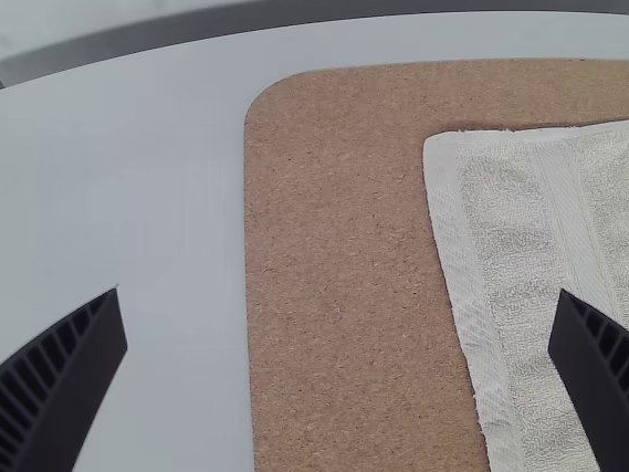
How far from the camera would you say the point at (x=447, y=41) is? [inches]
In camera coordinates, the point at (x=447, y=41) has a depth of 14.4 in.
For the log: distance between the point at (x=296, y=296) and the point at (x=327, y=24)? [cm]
The segment joining the point at (x=296, y=296) and the point at (x=327, y=24) has a length of 18.7 cm.
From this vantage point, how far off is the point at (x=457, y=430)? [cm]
The z-distance from the camera to the point at (x=457, y=430) is 26.6 cm.
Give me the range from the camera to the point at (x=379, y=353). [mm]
The depth of the point at (x=379, y=353) is 284 mm.
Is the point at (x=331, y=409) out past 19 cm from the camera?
yep
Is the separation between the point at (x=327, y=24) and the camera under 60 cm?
yep
